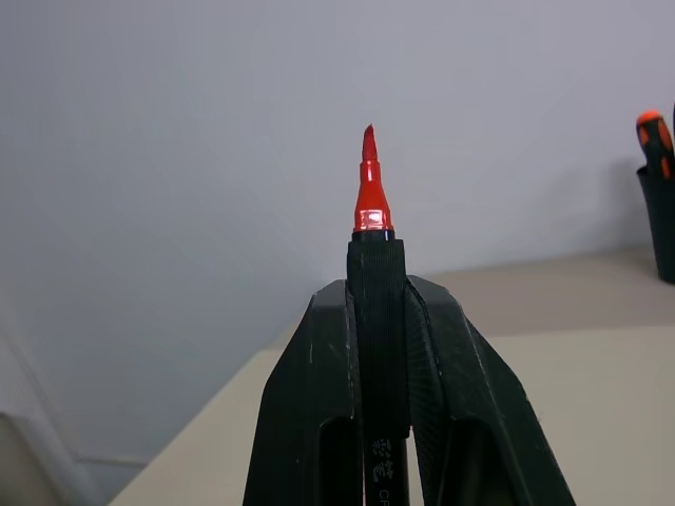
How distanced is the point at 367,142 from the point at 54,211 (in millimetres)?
895

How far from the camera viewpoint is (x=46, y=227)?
82.1cm

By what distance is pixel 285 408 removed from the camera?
6.1cm

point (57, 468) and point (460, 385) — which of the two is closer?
point (460, 385)

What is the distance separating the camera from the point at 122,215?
0.785 meters

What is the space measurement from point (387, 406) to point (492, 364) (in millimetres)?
29

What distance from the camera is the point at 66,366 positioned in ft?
3.018

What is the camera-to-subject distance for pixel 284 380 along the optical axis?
65 mm

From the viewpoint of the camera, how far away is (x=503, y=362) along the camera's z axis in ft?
0.219

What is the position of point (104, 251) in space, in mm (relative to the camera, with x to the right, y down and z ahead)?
(-455, -5, 807)

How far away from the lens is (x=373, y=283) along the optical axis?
91 millimetres

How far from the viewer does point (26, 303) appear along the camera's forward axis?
884 mm

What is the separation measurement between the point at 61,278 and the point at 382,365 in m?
0.950

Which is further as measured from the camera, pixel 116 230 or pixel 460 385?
pixel 116 230

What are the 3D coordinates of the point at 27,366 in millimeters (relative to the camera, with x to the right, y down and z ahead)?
(-719, 262, 954)

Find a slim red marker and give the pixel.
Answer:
[369, 196]

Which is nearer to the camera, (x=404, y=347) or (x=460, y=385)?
(x=460, y=385)

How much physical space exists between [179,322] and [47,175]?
38.1cm
